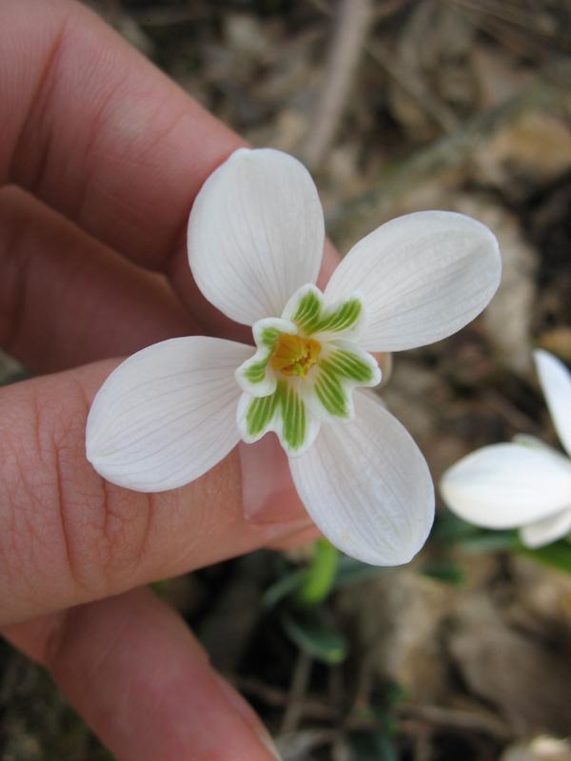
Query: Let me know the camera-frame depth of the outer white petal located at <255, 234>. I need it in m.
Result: 0.093 m
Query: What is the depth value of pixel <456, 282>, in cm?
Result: 9.4 cm
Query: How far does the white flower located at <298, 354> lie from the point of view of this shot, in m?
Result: 0.100 m
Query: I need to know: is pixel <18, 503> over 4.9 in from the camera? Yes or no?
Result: No
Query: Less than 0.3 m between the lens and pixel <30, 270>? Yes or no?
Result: Yes
